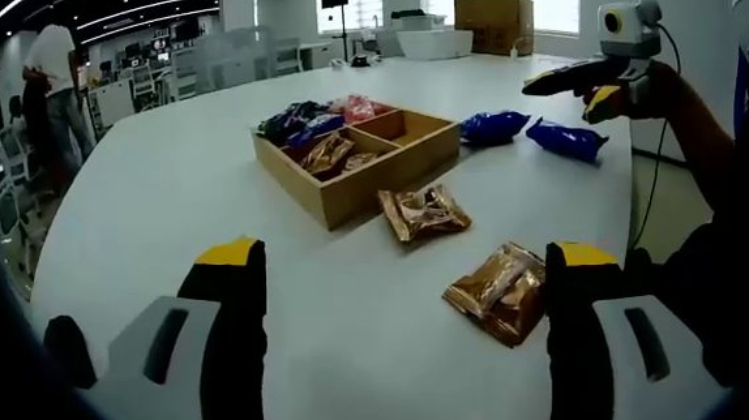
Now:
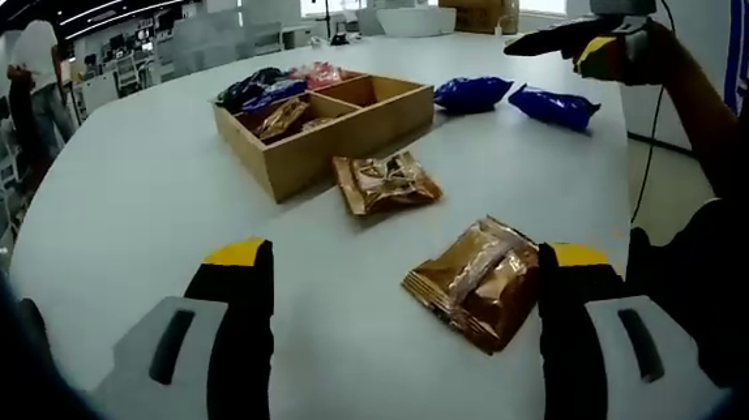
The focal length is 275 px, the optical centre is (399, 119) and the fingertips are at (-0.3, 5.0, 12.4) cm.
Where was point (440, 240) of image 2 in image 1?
[472, 260]
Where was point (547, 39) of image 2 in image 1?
[561, 80]
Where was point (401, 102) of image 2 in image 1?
[433, 139]
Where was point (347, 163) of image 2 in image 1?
[390, 196]
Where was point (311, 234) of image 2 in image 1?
[360, 257]
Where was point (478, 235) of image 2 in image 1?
[502, 257]
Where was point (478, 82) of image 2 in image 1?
[498, 117]
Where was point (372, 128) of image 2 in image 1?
[408, 163]
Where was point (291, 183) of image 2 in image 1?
[341, 213]
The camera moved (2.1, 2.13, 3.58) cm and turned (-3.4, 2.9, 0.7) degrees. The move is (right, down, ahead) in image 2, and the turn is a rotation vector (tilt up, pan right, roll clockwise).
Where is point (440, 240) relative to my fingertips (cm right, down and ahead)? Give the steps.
In image 1: (472, 260)
Lens distortion: too large to triangulate
Depth by eye ~ 16.0 cm
Right of the camera ~ 2.6 cm
Down from the camera ~ 7.6 cm
From the fingertips = (right, down, depth) - fingertips = (2.6, 7.6, 16.0) - (-0.3, 5.0, 12.4) = (2.9, 2.6, 3.6) cm
Is that point where the fingertips would close? no
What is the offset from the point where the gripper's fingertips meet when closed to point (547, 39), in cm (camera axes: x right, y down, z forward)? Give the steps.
In image 1: (561, 80)
Lens distortion: too large to triangulate
Depth by eye ~ 27.4 cm
Right of the camera ~ 17.0 cm
Down from the camera ~ -9.1 cm
From the fingertips = (right, down, depth) - fingertips = (17.0, -9.1, 27.4) - (-0.3, 5.0, 12.4) = (17.3, -14.1, 15.0) cm
Is that point where the fingertips would close? no
